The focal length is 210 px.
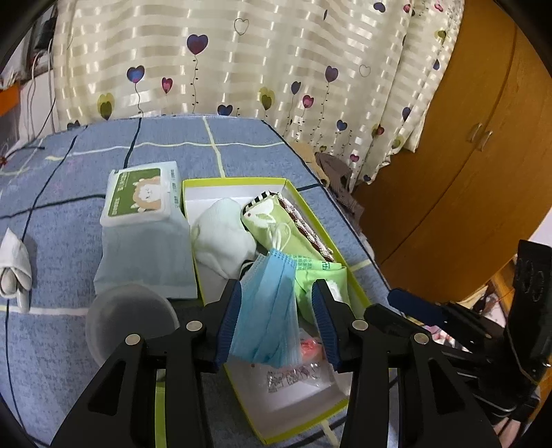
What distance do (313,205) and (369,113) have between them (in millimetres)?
631

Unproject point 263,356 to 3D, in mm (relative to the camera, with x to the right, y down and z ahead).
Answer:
(-7, 79, 118)

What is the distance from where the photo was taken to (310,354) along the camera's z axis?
5.96 inches

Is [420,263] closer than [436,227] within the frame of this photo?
No

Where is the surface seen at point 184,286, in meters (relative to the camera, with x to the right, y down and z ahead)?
(-0.072, 0.044, 0.155)

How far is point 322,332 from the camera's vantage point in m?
0.09

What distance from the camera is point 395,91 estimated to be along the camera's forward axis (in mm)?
592

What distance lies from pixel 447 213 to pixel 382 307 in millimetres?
827

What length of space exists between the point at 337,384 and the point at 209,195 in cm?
26.7

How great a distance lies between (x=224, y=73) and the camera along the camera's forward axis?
17.65 inches

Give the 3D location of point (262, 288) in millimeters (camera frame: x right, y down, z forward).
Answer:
(-8, 39, 141)

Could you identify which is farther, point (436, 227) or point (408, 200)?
point (408, 200)

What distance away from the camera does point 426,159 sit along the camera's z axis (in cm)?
69.5

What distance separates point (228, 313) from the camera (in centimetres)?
9.0

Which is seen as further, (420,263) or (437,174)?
(420,263)

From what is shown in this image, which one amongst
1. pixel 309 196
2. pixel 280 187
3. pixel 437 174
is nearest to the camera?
pixel 280 187

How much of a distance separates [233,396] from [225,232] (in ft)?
0.49

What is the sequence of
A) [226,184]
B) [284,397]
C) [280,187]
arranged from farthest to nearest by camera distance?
[280,187] → [226,184] → [284,397]

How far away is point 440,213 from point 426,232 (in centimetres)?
10.9

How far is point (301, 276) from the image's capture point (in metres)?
0.18

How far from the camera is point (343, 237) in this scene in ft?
0.98

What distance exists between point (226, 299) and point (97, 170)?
334 millimetres

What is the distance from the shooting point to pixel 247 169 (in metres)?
0.35
